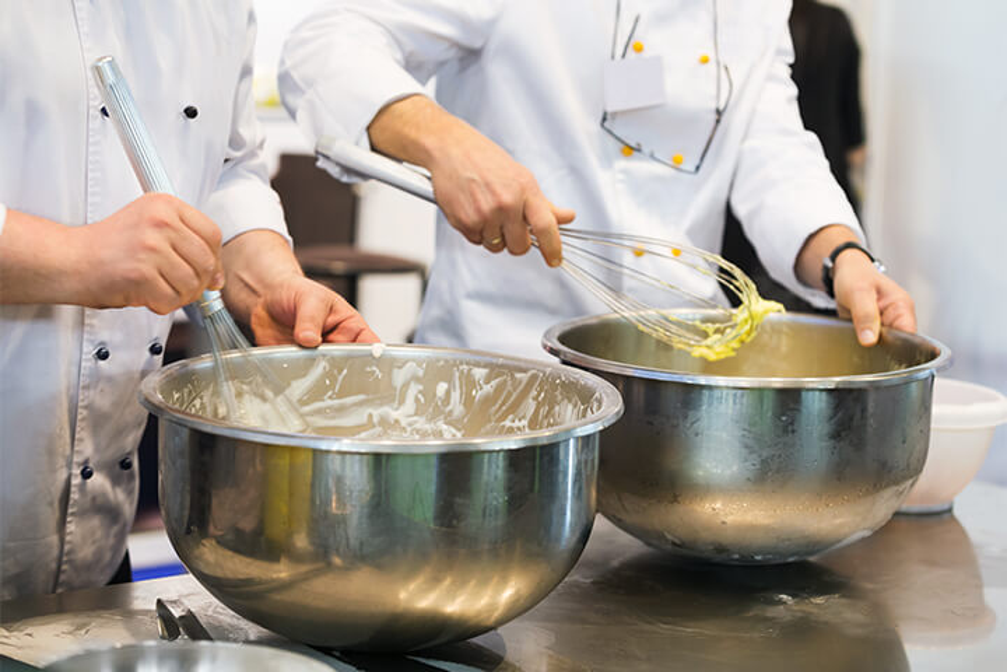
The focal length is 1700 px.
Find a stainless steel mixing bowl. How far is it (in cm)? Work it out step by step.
Location: (385, 493)
Endpoints: (162, 506), (595, 476)
Size in pixels = sqrt((595 - 162)^2 + (506 - 476)^2) = 434 px
Physical size: about 30.8 cm
Distance = focal length * physical size / size in pixels = 1700 * 30.8 / 434 = 120.6 cm
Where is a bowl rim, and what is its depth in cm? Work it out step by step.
Location: (390, 444)
Endpoints: (143, 402), (621, 410)
Size in pixels = sqrt((621 - 143)^2 + (410 - 402)^2) = 478 px
Physical size: about 33.9 cm
Distance = focal length * physical size / size in pixels = 1700 * 33.9 / 478 = 120.6 cm
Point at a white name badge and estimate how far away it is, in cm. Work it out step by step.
Location: (634, 83)
Endpoints: (604, 93), (663, 72)
Size in pixels = sqrt((663 - 604)^2 + (93 - 72)^2) = 63 px
Physical size: about 7.0 cm
Distance = focal length * physical size / size in pixels = 1700 * 7.0 / 63 = 188.9 cm
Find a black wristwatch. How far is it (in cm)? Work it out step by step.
Location: (831, 263)
Endpoints: (823, 276), (869, 252)
Size in pixels = sqrt((869 - 823)^2 + (276 - 252)^2) = 52 px
Physical size: about 5.7 cm
Distance = focal length * physical size / size in pixels = 1700 * 5.7 / 52 = 186.3 cm
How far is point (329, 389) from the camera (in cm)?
145.8
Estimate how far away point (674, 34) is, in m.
1.952
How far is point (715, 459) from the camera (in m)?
1.388
